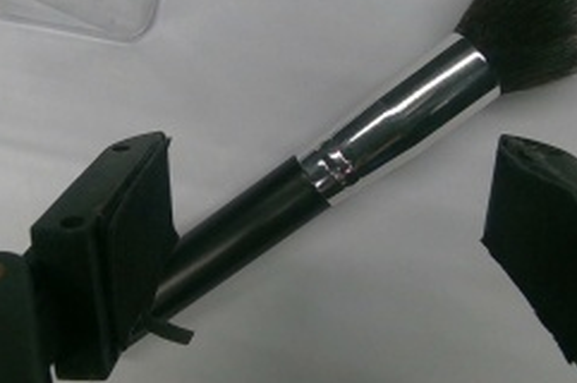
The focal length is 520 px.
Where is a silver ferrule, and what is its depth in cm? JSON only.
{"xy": [446, 87], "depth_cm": 12.7}
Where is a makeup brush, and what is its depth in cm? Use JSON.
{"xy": [535, 32], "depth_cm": 12.0}
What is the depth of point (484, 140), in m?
0.146
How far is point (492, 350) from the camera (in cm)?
15.1
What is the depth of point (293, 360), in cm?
15.4
